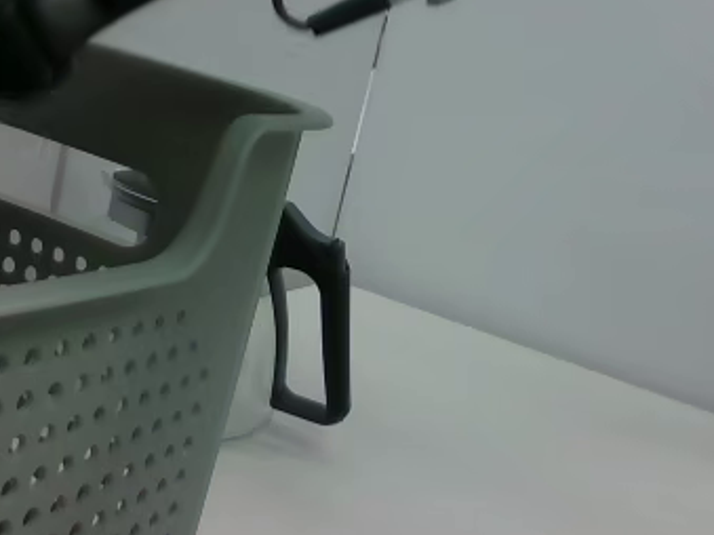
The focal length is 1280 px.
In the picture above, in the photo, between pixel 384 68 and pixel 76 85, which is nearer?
pixel 76 85

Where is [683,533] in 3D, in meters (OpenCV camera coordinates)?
(0.167, 0.137, 0.675)

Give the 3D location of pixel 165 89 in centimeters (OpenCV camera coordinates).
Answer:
(-6.2, -5.8, 41.3)

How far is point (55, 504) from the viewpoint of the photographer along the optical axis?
0.305m

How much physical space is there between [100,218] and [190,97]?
0.289m

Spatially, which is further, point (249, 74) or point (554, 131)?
point (554, 131)

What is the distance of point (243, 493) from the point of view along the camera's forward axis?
582mm

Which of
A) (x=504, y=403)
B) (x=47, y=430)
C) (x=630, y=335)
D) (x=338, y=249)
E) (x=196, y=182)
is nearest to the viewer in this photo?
(x=47, y=430)

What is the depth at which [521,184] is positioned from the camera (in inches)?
37.86

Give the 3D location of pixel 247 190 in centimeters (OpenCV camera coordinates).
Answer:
(-2.9, -2.0, 33.6)

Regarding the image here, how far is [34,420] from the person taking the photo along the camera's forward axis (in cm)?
28.2

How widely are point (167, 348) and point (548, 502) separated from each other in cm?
38.3

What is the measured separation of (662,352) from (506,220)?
148 mm

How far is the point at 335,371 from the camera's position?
626 millimetres

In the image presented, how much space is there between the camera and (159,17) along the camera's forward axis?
0.712 meters

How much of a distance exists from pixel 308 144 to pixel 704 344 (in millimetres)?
318

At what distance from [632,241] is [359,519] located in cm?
42.0

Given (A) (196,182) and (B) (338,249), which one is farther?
(B) (338,249)

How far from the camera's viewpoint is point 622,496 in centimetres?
70.6

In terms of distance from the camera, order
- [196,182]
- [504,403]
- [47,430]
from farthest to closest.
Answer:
[504,403]
[196,182]
[47,430]

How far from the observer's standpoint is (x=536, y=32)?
0.943 meters

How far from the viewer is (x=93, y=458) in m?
0.311

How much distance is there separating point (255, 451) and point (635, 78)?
438 millimetres
